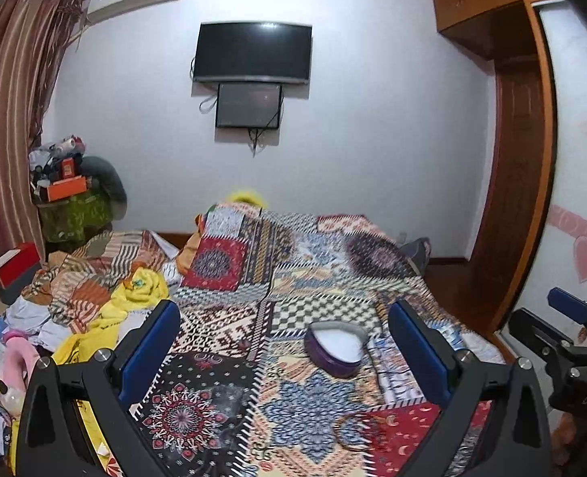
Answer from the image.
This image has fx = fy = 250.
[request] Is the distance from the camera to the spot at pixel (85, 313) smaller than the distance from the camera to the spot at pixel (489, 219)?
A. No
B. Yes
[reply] B
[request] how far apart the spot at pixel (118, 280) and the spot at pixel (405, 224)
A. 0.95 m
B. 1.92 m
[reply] B
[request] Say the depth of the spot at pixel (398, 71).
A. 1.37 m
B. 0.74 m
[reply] A
